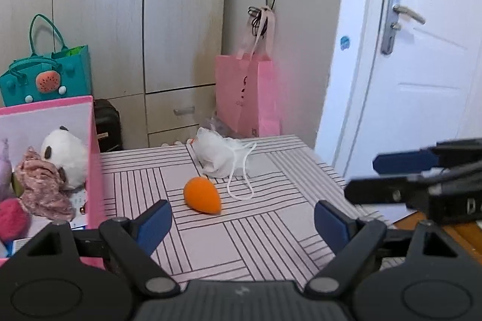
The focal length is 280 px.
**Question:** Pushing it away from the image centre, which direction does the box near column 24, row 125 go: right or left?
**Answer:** left

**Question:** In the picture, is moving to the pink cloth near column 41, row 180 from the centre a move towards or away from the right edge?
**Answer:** away from

